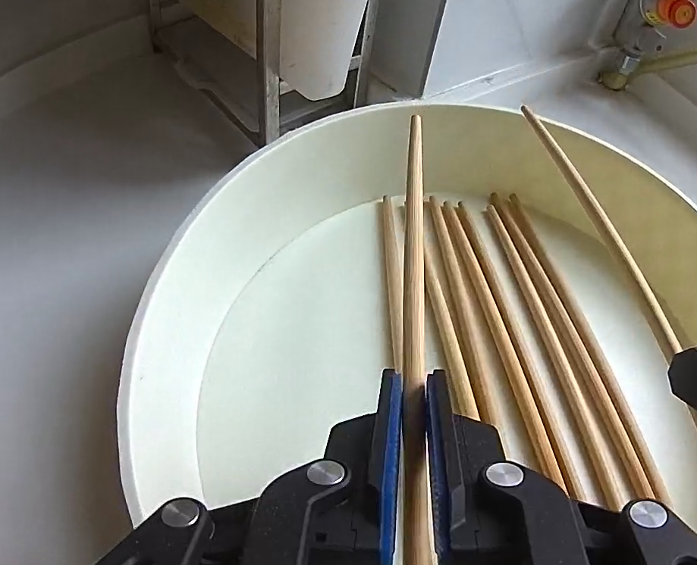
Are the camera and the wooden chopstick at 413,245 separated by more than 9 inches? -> No
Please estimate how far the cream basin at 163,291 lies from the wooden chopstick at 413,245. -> 3.4 inches
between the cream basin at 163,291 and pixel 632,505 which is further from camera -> The cream basin at 163,291
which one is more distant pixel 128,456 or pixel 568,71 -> Pixel 568,71
